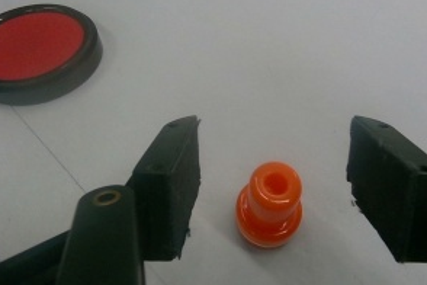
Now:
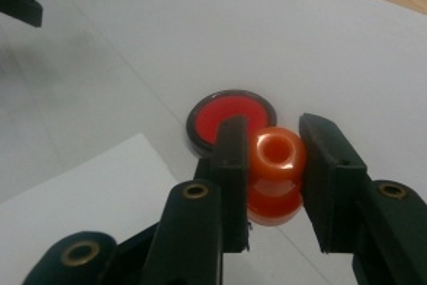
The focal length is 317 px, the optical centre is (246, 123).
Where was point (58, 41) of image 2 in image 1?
out of view
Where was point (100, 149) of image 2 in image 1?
out of view
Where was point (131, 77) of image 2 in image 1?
out of view
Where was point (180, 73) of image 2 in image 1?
out of view
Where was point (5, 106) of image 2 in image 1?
out of view
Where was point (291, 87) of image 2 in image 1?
[133, 2]
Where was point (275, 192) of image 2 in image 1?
moved
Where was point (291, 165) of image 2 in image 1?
moved
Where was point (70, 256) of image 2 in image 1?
on the gripper
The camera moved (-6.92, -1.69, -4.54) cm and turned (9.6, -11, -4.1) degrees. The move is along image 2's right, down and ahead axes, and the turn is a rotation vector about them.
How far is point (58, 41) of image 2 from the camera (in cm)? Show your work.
Same point in image 1: out of view, so can't triangulate
Depth by eye ~ 36.7 cm
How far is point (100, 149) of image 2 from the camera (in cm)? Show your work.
Same point in image 1: out of view, so can't triangulate
Depth by eye ~ 24.6 cm
